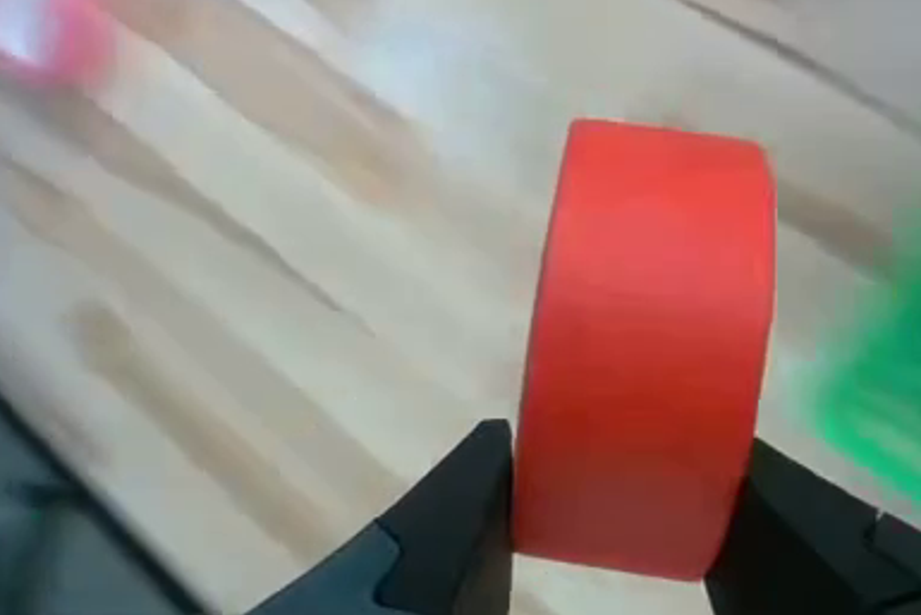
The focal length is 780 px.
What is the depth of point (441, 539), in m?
0.071
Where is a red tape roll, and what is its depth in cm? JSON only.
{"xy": [647, 312], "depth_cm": 8.2}
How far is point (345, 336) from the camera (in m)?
0.342
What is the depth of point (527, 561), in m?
0.316
